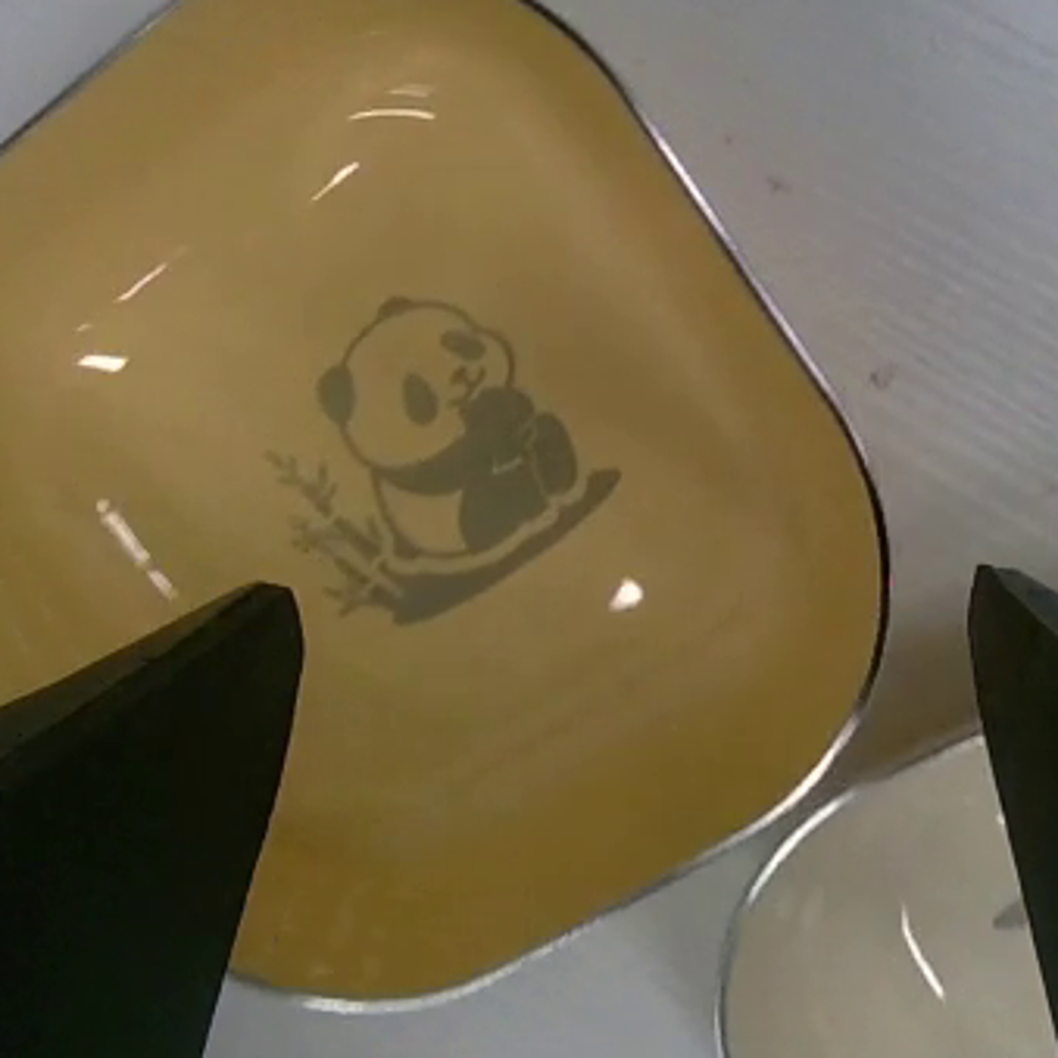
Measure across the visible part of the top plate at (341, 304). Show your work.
True size ≈ 14.3 cm
Opposite edges: (75, 88), (651, 885)
Apparent size = sqrt((651 - 75)^2 + (885 - 88)^2) = 983 px
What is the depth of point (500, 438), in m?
0.207
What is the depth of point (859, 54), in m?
0.187
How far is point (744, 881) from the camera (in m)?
0.222
